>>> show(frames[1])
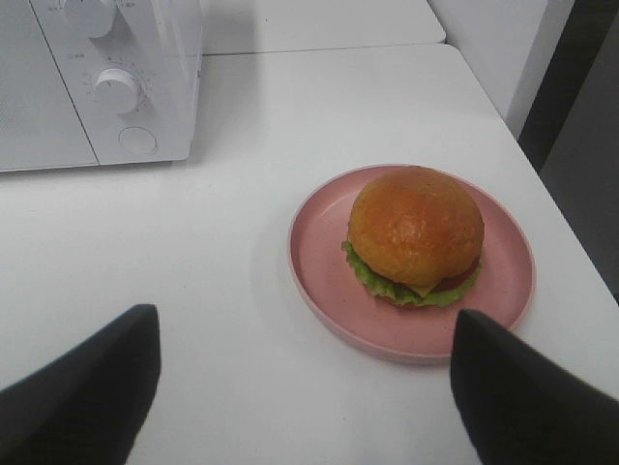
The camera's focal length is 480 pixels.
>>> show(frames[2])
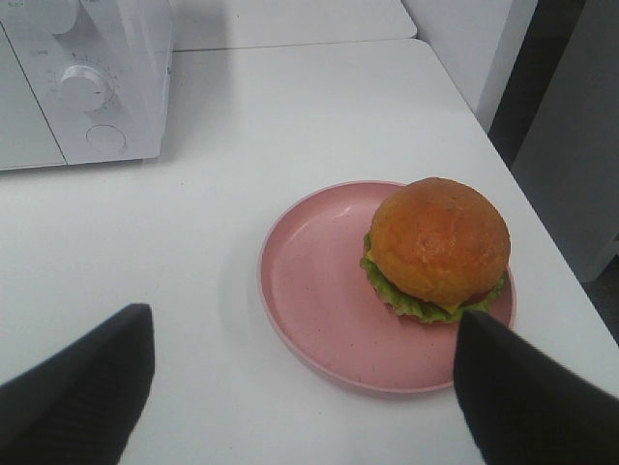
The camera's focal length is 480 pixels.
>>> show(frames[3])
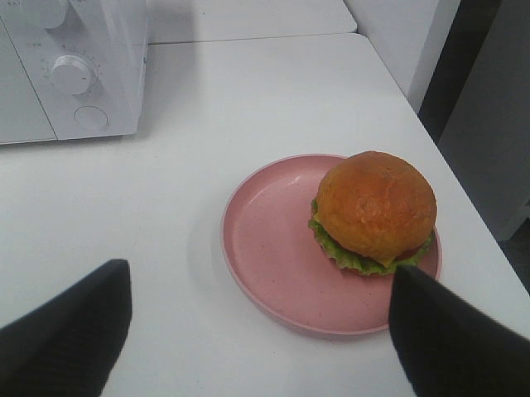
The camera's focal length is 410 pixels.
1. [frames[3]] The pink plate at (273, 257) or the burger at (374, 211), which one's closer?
The burger.
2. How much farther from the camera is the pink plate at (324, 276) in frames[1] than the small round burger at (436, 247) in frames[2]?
9.1 centimetres.
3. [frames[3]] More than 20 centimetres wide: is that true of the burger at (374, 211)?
No.
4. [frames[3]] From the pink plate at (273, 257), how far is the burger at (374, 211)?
Around 11.3 centimetres.
